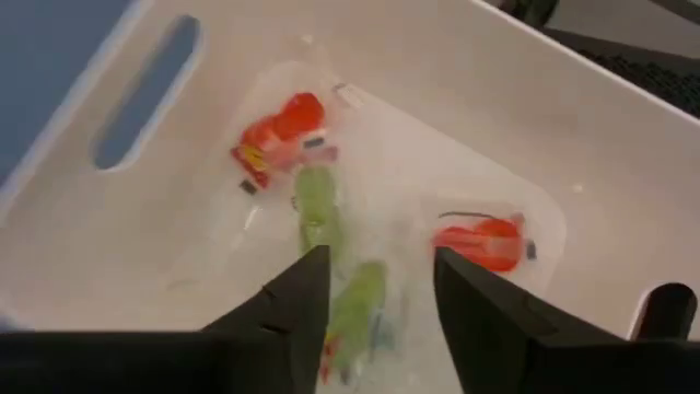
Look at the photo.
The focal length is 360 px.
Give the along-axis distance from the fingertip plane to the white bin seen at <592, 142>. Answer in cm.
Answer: Approx. 3.9 centimeters.
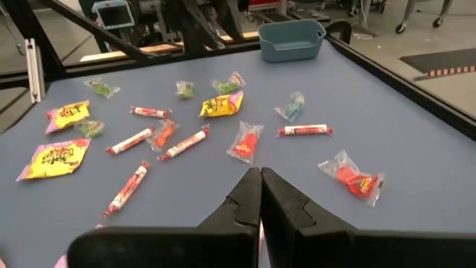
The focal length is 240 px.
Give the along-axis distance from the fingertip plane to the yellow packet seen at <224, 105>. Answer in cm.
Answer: Approx. 30.9 centimeters.
